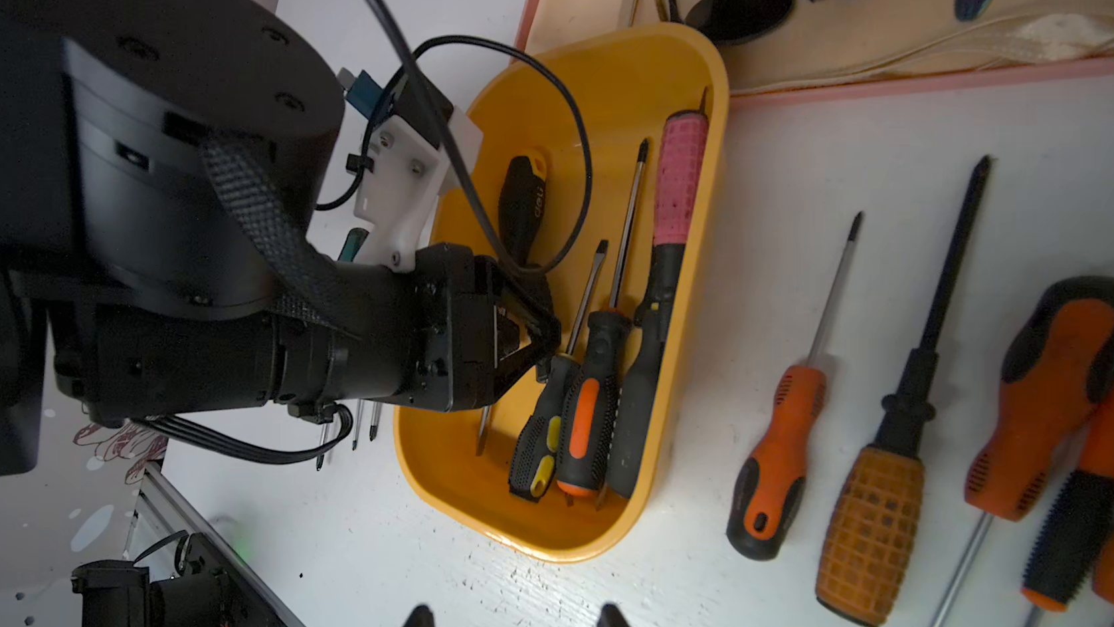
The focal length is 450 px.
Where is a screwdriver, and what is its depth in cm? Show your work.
Location: (774, 473)
Edge pixels: (746, 556), (861, 212)
Size in the image = sqrt((861 - 746)^2 + (556 - 212)^2) = 363 px
True size ≈ 15.8 cm
Distance from the camera = focal length * true size / size in the image = 450 * 15.8 / 363 = 19.6 cm
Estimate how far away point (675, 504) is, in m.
0.238
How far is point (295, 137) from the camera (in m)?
0.097
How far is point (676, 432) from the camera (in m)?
0.243
